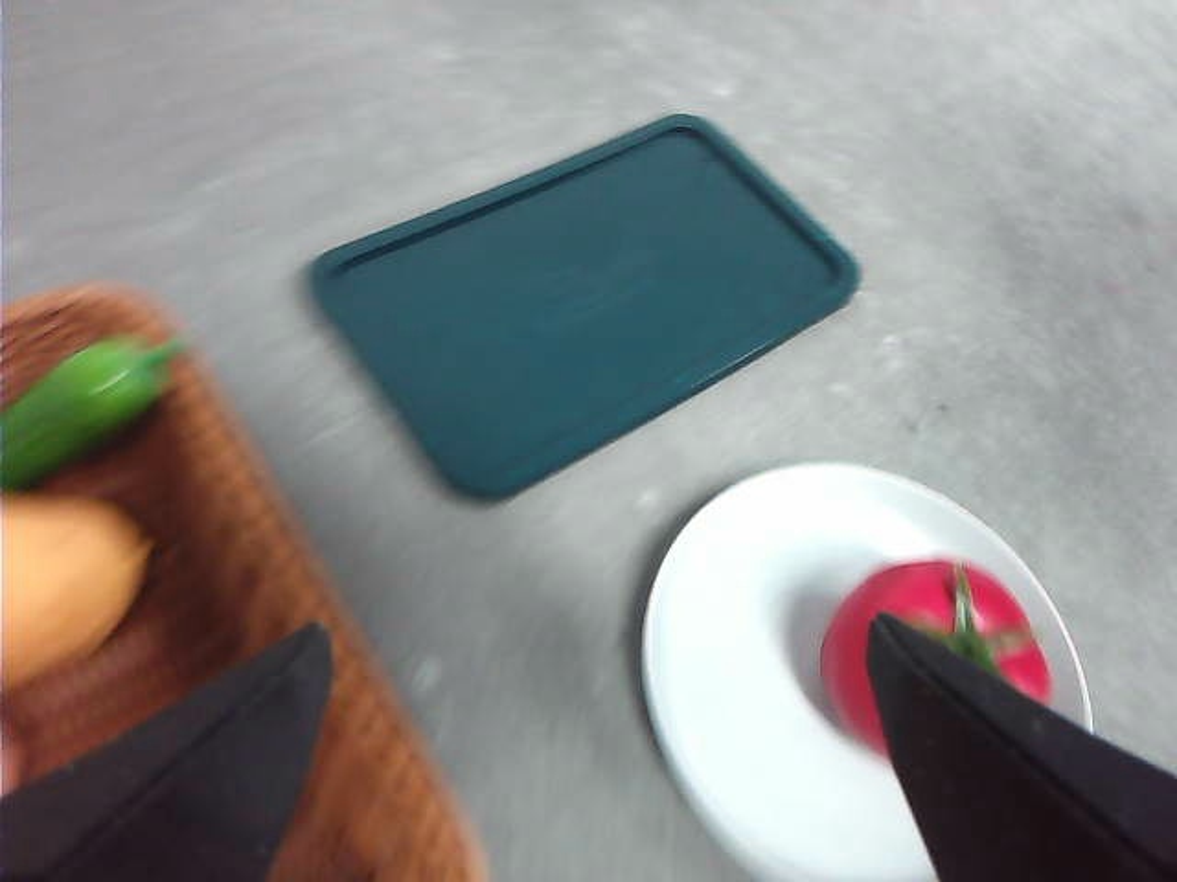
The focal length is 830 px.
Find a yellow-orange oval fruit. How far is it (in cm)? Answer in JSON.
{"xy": [76, 552], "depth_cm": 28.1}
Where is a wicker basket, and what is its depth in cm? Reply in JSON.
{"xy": [234, 577], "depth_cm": 31.2}
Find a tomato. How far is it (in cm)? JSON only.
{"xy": [953, 601], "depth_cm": 31.3}
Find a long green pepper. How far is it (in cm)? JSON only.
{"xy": [70, 412], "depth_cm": 29.9}
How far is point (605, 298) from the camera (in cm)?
44.2
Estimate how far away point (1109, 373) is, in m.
0.469
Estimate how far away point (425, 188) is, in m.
0.469
